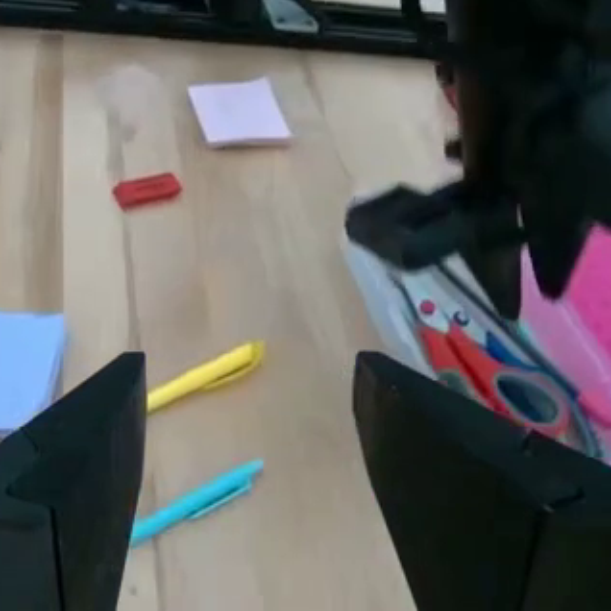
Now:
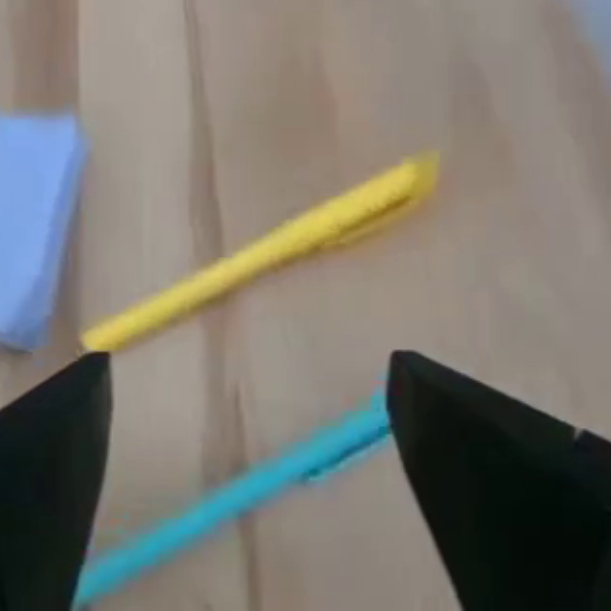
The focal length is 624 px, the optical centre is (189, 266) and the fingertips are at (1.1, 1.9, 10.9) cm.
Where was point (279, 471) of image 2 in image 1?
[174, 512]
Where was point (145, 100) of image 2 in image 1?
[101, 306]
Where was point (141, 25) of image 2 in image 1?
[99, 264]
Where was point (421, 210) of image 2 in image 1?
[256, 371]
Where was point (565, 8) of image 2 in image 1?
[340, 262]
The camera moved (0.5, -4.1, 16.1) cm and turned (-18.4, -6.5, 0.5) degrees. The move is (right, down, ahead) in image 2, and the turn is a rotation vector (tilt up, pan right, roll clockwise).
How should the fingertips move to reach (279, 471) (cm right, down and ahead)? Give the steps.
Match in image 1: (174, 512)
Lens distortion: small
Without the rotation = (174, 512) rotated by (18.4, 6.5, -0.5) degrees = (245, 300)
Shift in y = 300 - 471 = -171 px
Pixels from centre = 300 - 266 = 34 px
Depth = (focal length × move down - pixels from centre × move ahead) / shift = (624 × (-4.1) - 34 × 16.1) / (-171) = (-2558.4 - 547.4) / (-171) = -3105.8 / (-171) = 18.2 cm
Right of the camera = (x - centre x) × depth / focal length = (279 - 189) × 18.2 / 624 = 2.6 cm
Down from the camera = (y - centre y) × depth / focal length = (471 - 266) × 18.2 / 624 = 6.0 cm
Offset = (right, down, depth) - fingertips = (2.6, 6.0, 18.2) - (1.1, 1.9, 10.9) = (1.5, 4.1, 7.3) cm
Is that point where the fingertips would close? no
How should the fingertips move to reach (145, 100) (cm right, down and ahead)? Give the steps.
Match in image 1: (101, 306)
Lens distortion: small
Without the rotation = (101, 306) rotated by (18.4, 6.5, -0.5) degrees = (171, 103)
Shift in x = 171 - 145 = 26 px
Pixels from centre = 171 - 189 = -18 px
Depth = (focal length × move right - pixels from centre × move ahead) / shift = (624 × 0.5 - (-18) × 16.1) / 26 = (312 - (-289.8)) / 26 = 601.8 / 26 = 23.1 cm
Right of the camera = (x - centre x) × depth / focal length = (145 - 189) × 23.1 / 624 = -1.6 cm
Down from the camera = (y - centre y) × depth / focal length = (100 - 266) × 23.1 / 624 = -6.1 cm
Offset = (right, down, depth) - fingertips = (-1.6, -6.1, 23.1) - (1.1, 1.9, 10.9) = (-2.7, -8.0, 12.2) cm
Is that point where the fingertips would close? no
